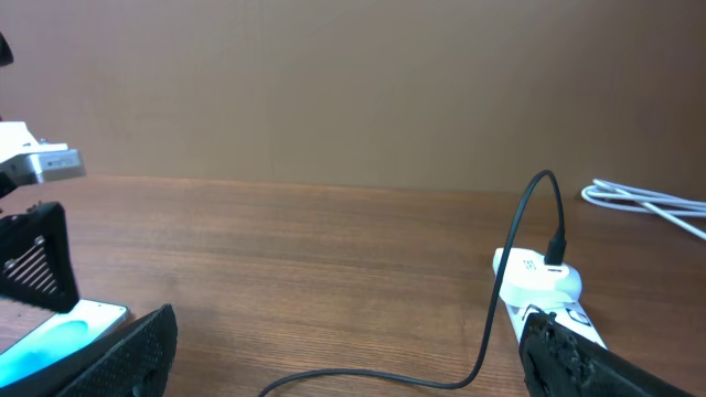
<question>Someone sees this photo reflected in a mirror. Which half, left or right, should they look at to find the white adaptor seen at (541, 286)?</question>
<answer>left</answer>
<question>If you sort the white adaptor seen at (541, 286) and the phone seen at (64, 334) by x ascending, which is at index 0, the white adaptor seen at (541, 286) or the phone seen at (64, 334)?</question>
<answer>the phone</answer>
